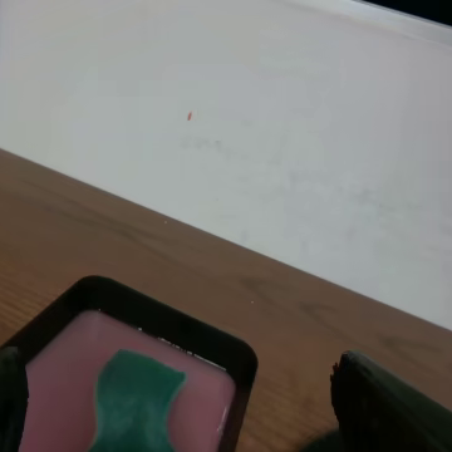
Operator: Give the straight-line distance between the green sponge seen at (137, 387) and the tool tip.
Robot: 243 millimeters.
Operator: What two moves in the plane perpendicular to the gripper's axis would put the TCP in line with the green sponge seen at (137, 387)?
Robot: 34 millimeters left / 180 millimeters down.
